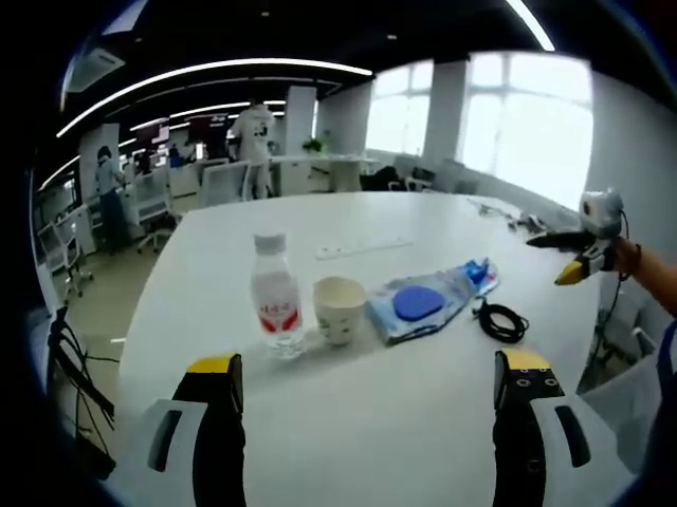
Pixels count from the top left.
what is distance of the point at column 463, row 275 to the camera
Round it. Reply in plain English. -> That's 18in.
What's the z-distance of the paper cup located at column 340, row 308 from the camera? Round it. Reply in plain English. -> 11in, roughly.
Under 10in from the camera, the smaller blue packet located at column 478, row 275? Reply YES or NO. -> NO
how far away is the point at column 208, row 300 from the camera in this shot
Round it. Reply in plain English. -> It's roughly 14in from the lens.
Give me the depth of the long white strip located at column 363, row 248. Round it. Reply in plain English. -> Looks like 23in.
